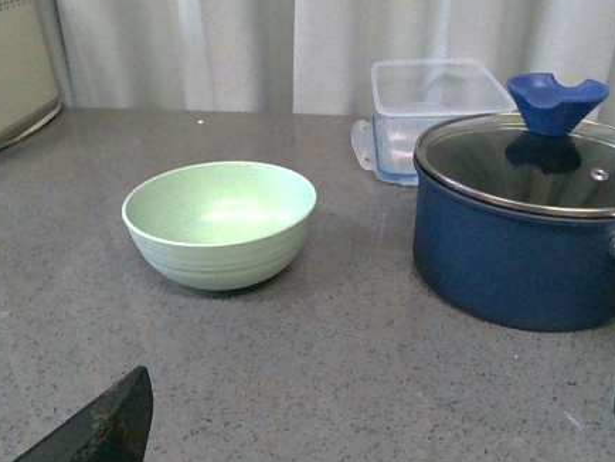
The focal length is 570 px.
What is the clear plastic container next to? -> the pot
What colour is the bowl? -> pale green
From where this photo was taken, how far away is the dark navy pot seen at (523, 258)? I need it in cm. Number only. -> 31.4
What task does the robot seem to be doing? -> unclear, perhaps handling kitchenware
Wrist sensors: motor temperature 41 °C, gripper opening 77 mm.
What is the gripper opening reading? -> 77 mm
